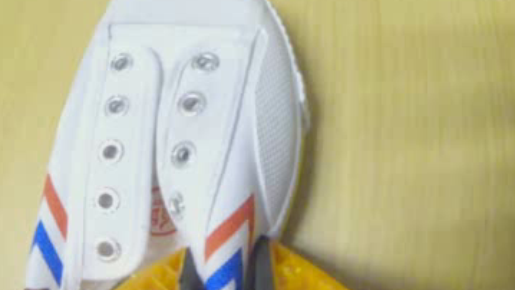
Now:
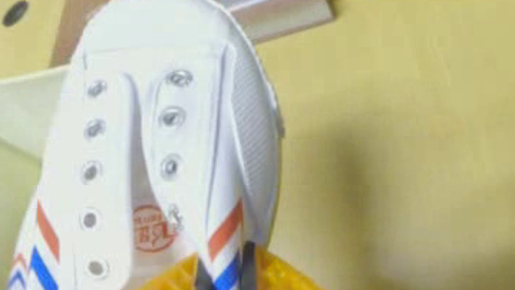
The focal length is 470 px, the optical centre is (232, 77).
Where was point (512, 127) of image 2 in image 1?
hidden
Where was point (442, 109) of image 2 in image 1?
out of view
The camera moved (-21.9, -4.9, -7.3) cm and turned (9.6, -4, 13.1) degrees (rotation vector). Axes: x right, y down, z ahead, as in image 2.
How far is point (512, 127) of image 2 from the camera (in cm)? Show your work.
Match in image 1: hidden, so can't triangulate
Depth by eye ≈ 31.9 cm
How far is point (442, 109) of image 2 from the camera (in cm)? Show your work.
Match in image 1: out of view, so can't triangulate
Depth by eye ≈ 35.3 cm
